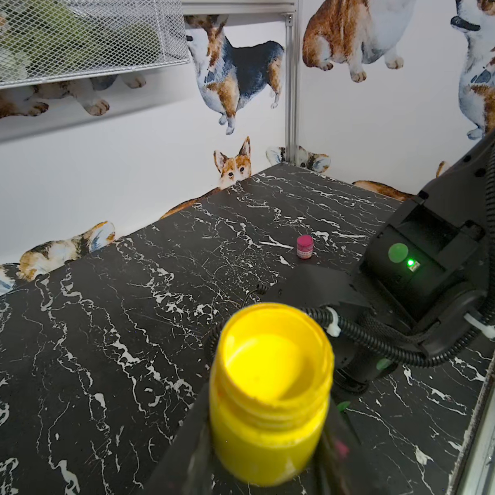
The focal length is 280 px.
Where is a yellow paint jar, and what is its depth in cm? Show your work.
Pixel: (286, 346)
Endpoints: (209, 386), (329, 402)
Size in the image = √((329 − 209)² + (402 − 386)²) = 121 px
Real size ≈ 3.0 cm
Depth = focal length × real size ÷ size in the image = 280 × 3.0 ÷ 121 = 6.9 cm
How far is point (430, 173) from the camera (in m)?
0.731
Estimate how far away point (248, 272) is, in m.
0.548
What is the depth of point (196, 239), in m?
0.642
